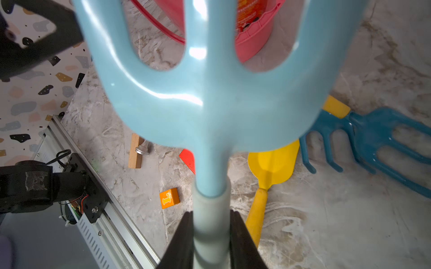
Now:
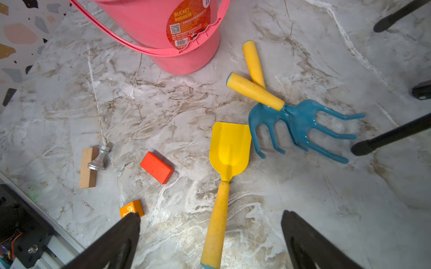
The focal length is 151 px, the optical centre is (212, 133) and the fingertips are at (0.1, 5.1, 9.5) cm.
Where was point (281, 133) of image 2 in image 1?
[339, 145]
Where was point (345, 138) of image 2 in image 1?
out of view
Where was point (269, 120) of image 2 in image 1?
[324, 128]
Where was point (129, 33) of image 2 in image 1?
[175, 21]
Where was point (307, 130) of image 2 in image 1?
[377, 146]
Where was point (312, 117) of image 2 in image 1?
[388, 131]
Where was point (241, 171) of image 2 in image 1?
[283, 181]
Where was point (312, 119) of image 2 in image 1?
[387, 134]
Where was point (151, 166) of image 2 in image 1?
[189, 158]
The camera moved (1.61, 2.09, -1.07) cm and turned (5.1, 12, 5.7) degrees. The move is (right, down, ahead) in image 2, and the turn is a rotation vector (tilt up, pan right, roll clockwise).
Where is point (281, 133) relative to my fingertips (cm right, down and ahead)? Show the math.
Match in image 1: (339, 145)
Lens distortion: small, but non-square pixels can throw off triangulation
Depth by eye ≈ 26.1 cm
Right of the camera = (x - centre x) · depth / focal length = (281 - 212) · 26.1 / 151 = 11.9 cm
Down from the camera = (y - centre y) · depth / focal length = (133 - 133) · 26.1 / 151 = 0.0 cm
Offset = (right, down, depth) - fingertips = (11.9, 0.0, 26.1) - (0.1, 5.1, 9.5) = (11.8, -5.1, 16.6) cm
If I closed now, would that point be between the fingertips? no
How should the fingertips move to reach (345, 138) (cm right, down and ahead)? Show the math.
Match in image 1: out of view, so can't triangulate
Depth by eye ≈ 23.1 cm
Right of the camera = (x - centre x) · depth / focal length = (345 - 212) · 23.1 / 151 = 20.3 cm
Down from the camera = (y - centre y) · depth / focal length = (138 - 133) · 23.1 / 151 = 0.8 cm
Offset = (right, down, depth) - fingertips = (20.3, 0.8, 23.1) - (0.1, 5.1, 9.5) = (20.2, -4.3, 13.6) cm
If I closed now, would that point be between the fingertips? no
